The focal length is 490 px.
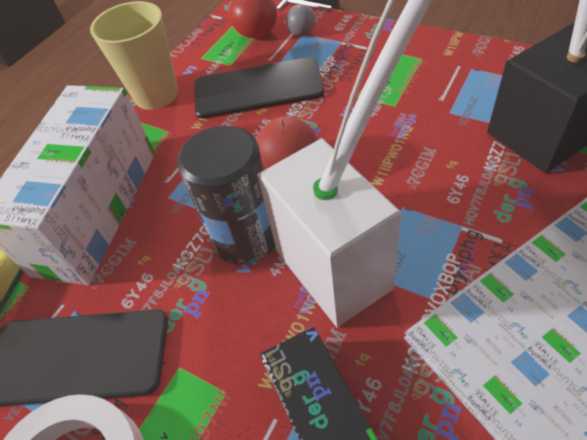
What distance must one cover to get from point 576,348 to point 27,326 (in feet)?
1.509

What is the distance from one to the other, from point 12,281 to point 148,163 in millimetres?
183

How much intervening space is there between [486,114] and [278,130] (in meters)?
0.241

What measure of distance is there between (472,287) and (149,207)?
330 mm

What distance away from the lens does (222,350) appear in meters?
0.419

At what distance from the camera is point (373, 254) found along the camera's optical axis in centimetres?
36.3

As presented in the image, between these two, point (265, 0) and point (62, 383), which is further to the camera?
point (265, 0)

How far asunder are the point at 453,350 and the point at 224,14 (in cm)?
58.5

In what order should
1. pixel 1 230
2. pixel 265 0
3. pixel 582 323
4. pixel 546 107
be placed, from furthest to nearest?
1. pixel 265 0
2. pixel 546 107
3. pixel 1 230
4. pixel 582 323

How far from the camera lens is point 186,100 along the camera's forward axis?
62.6 cm

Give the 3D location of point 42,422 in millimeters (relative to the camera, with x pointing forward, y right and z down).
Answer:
(375, -190, 154)

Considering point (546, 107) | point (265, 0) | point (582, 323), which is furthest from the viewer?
point (265, 0)

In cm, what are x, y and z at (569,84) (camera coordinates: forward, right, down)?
(42.8, 23.9, -11.7)

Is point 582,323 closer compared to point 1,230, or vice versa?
point 582,323

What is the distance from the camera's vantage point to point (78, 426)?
1.276 ft

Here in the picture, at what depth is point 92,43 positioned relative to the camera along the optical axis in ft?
6.967

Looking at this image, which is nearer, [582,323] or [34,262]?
[582,323]

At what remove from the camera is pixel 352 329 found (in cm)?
41.7

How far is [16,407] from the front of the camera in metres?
0.410

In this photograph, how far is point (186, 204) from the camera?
521 mm

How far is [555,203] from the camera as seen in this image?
0.470m

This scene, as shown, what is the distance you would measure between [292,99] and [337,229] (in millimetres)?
296

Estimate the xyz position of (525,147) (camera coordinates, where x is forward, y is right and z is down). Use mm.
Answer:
(494, 232, -72)
